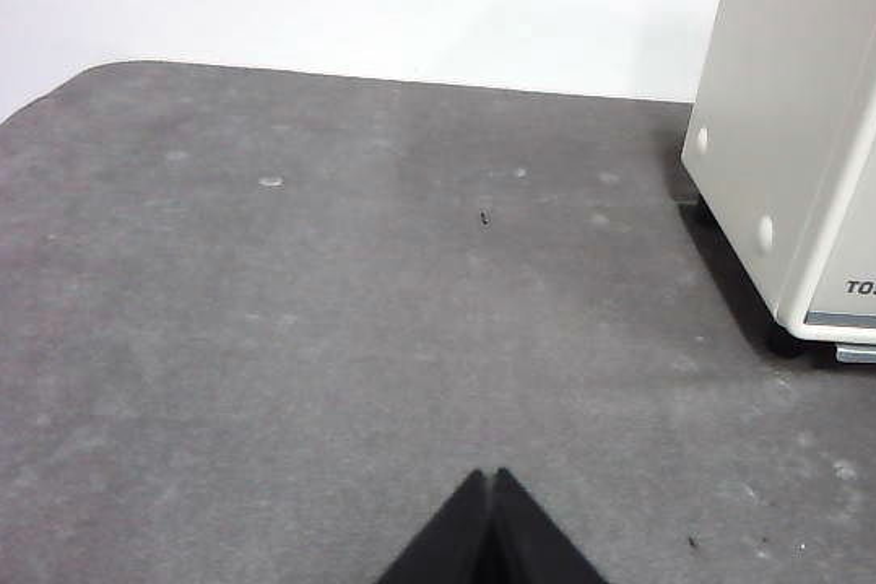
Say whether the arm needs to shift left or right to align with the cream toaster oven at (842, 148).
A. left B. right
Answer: B.
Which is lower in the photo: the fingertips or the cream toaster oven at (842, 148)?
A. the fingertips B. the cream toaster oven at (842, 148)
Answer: A.
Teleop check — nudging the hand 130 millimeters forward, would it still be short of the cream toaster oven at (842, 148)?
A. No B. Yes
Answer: B.
